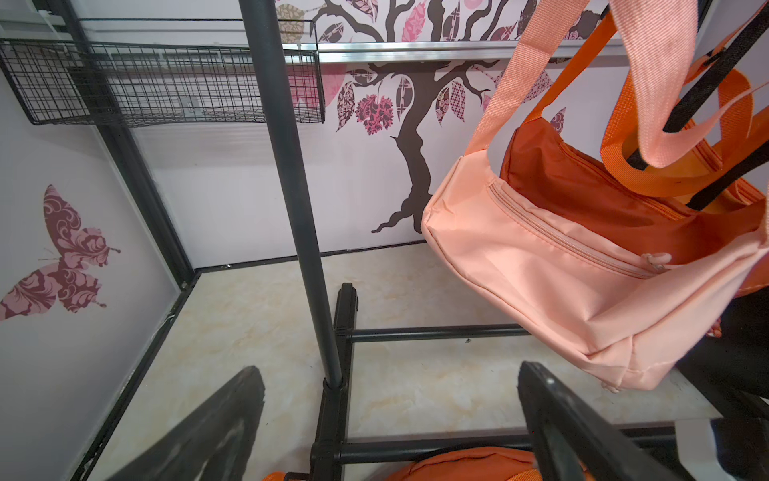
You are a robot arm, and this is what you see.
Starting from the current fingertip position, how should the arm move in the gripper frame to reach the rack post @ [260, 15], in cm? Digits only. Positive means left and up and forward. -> (8.0, 12.5, 14.7)
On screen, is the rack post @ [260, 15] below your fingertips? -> no
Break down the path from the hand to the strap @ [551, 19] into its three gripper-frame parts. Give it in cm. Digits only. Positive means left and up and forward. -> (-14.0, 13.5, 21.7)
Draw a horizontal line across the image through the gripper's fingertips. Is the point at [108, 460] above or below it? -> below
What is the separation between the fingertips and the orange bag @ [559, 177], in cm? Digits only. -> 33.1
